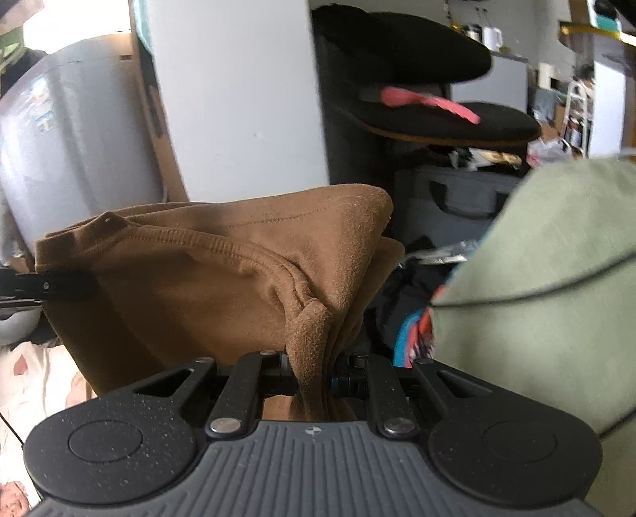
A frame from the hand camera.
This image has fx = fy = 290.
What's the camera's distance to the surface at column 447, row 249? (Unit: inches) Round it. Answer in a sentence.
It's roughly 22 inches from the lens.

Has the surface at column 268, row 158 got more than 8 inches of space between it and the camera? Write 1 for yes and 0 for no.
1

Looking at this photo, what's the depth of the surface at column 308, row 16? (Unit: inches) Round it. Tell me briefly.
About 11 inches.

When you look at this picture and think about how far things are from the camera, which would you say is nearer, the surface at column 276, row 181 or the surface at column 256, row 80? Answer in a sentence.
The surface at column 256, row 80 is closer.

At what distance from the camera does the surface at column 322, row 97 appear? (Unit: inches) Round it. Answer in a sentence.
It's about 14 inches away.

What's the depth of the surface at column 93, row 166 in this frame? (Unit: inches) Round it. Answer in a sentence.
The camera is 21 inches from the surface at column 93, row 166.

